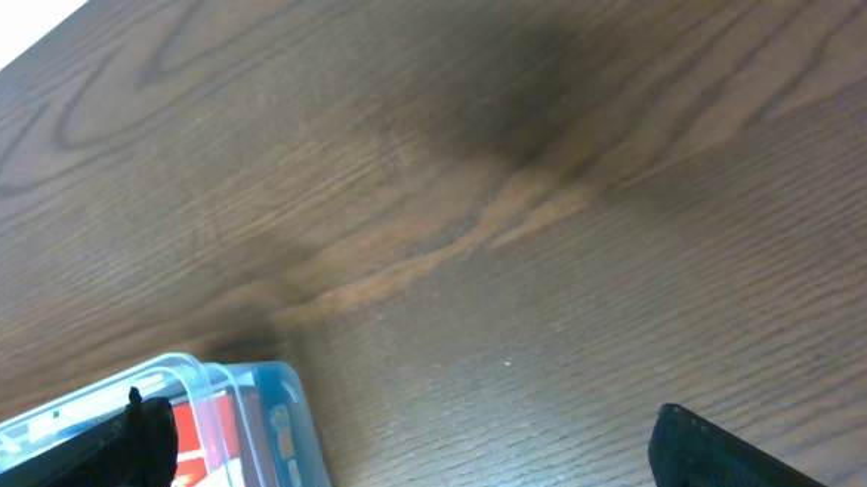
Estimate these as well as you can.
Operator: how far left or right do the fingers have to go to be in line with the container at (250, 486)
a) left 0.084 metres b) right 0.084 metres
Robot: a
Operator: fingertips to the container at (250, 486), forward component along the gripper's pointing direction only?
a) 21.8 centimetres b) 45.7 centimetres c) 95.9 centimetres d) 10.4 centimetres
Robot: d
